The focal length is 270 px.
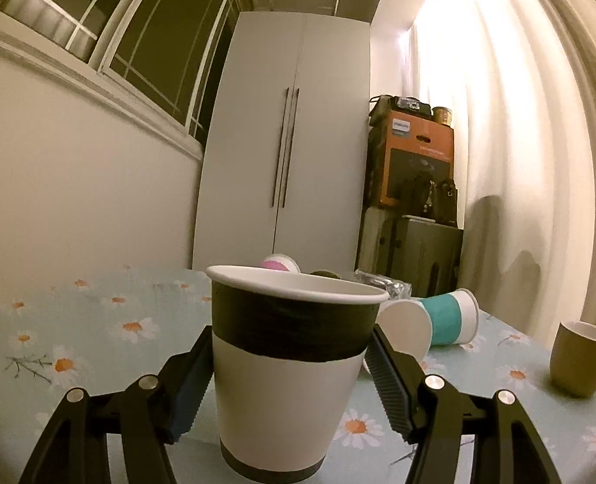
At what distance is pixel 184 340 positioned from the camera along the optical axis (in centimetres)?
23.5

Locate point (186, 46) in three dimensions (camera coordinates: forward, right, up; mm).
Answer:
(1099, -599, 1106)

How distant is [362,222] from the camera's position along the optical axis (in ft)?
5.23

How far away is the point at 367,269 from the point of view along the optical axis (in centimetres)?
146.9

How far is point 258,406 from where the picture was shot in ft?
0.26

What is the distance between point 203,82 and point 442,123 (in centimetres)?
143.9

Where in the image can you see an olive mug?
(583,357)

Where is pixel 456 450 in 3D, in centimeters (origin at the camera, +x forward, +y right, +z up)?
(4.1, 3.9, -4.9)

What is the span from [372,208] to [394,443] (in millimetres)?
1432

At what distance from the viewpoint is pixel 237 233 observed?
159.9cm

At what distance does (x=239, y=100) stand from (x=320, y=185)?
0.78m

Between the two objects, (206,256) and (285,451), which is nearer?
(285,451)

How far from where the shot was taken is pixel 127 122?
785 mm

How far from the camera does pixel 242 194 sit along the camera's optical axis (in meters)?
1.59

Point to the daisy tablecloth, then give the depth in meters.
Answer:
(74, 323), 0.204 meters

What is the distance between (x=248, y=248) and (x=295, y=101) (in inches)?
38.67

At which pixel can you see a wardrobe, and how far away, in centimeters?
(289, 148), 157.0 centimeters

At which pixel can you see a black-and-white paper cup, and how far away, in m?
[289,371], 0.075 m

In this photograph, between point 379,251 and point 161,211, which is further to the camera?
point 379,251

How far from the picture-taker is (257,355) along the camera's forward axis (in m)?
0.08

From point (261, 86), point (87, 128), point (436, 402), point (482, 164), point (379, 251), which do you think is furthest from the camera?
point (261, 86)
